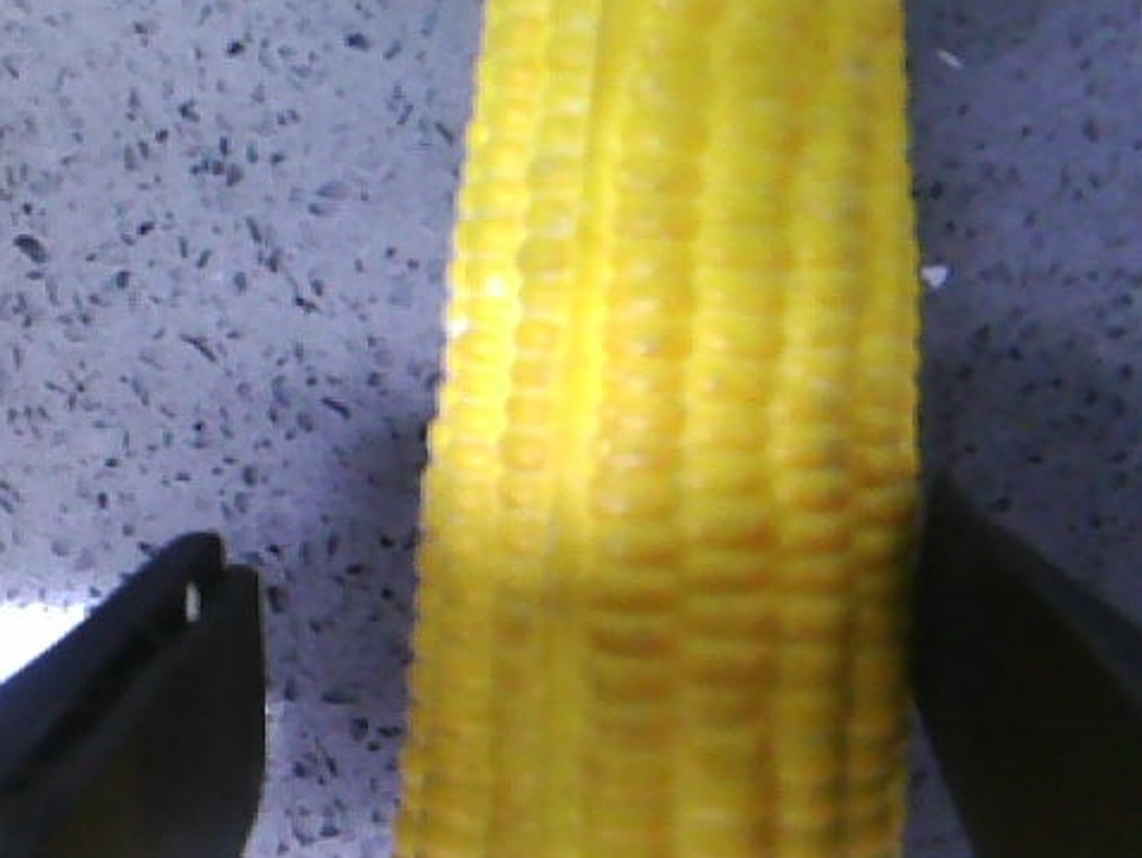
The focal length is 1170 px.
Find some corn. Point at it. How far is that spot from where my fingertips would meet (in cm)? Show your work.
Where the fingertips would meet: pixel (586, 610), depth ≈ 11.7 cm
Corn: pixel (655, 675), depth ≈ 10.4 cm
Ahead = object depth - fingertip depth = 10.4 - 11.7 = -1.3 cm
Right of the fingertips ≈ 0.6 cm
Down from the fingertips ≈ 0.2 cm
Straight-line distance = √(ahead² + right² + down²) = √((-1.3)² + 0.6² + 0.2²) = 1.4 cm
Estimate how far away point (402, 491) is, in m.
0.150
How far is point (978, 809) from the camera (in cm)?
10.1
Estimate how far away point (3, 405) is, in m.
0.151
